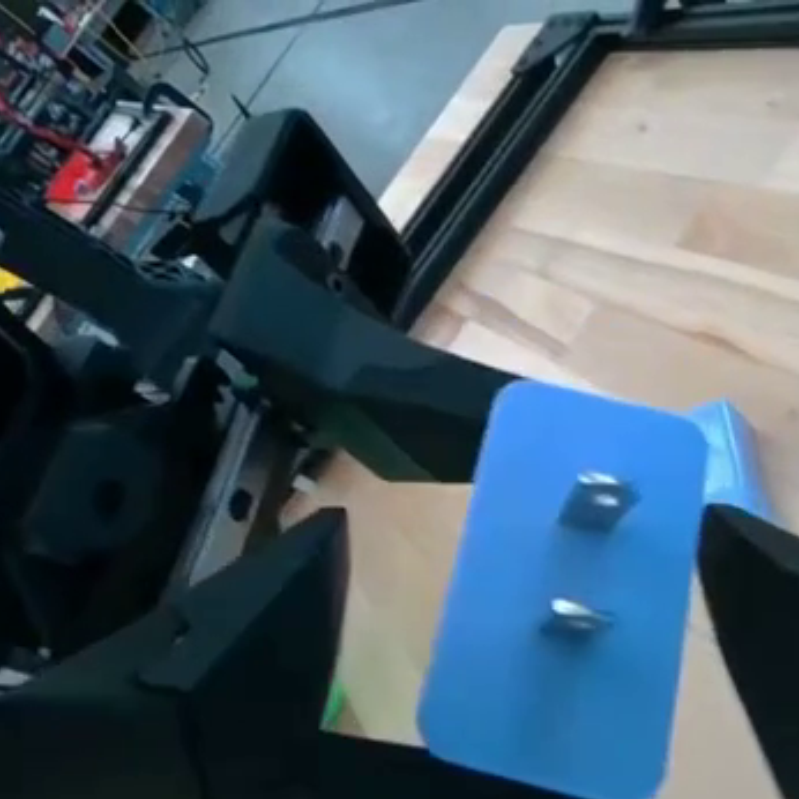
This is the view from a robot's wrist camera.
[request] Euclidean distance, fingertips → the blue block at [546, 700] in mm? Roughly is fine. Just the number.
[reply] 25
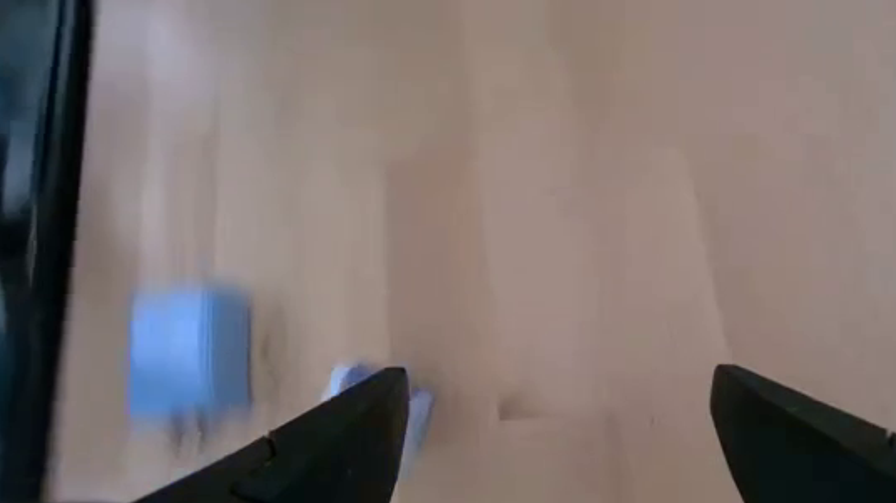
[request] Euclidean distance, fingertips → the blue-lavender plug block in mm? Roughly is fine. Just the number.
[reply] 197
